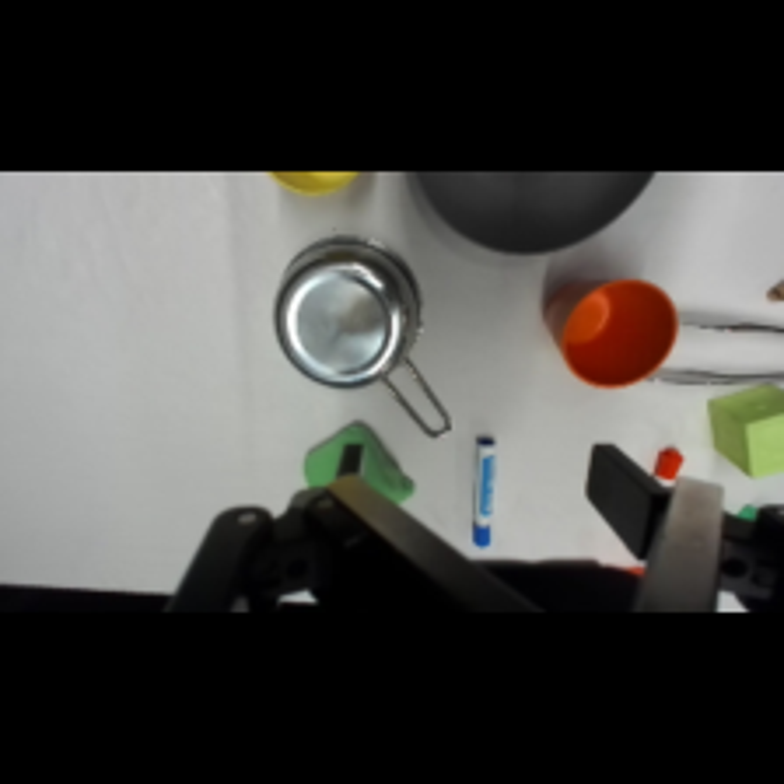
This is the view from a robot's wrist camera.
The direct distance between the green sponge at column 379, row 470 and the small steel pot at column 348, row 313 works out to 16 cm.
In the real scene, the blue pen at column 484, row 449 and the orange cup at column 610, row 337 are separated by 15 cm, point to point.
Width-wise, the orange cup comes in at 8 cm.
